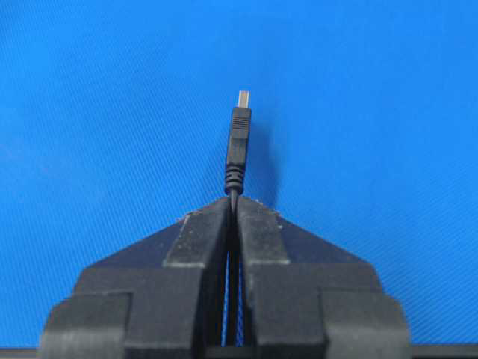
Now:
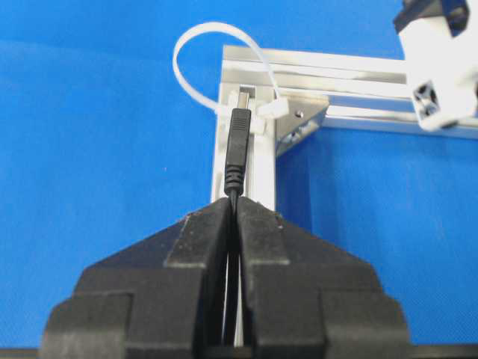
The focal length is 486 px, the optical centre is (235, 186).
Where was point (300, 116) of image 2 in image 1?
out of view
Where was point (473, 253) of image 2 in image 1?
out of view
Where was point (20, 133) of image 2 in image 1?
[349, 45]
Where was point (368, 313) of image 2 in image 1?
on the gripper
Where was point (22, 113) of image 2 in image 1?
[347, 25]
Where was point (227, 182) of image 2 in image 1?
moved
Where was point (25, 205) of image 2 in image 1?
[364, 119]
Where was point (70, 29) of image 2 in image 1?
out of view
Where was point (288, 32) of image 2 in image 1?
out of view
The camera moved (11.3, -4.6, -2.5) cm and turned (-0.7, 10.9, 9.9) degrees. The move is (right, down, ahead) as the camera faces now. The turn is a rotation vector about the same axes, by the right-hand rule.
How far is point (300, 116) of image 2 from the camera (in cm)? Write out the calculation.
In image 1: out of view, so can't triangulate
Estimated depth ≈ 25.0 cm
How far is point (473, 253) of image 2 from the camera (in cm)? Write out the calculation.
In image 1: out of view, so can't triangulate
Estimated depth ≈ 24.2 cm
